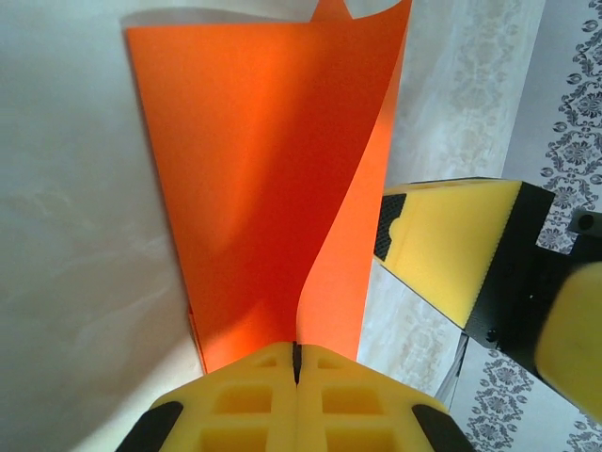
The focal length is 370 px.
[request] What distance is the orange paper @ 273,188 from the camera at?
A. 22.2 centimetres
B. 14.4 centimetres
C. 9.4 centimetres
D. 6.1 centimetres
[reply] C.
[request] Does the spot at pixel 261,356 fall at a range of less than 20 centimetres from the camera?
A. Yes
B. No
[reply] A.
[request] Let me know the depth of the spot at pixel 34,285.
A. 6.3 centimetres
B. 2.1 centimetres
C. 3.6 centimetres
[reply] A.
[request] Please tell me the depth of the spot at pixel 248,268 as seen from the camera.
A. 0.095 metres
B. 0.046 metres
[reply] A.
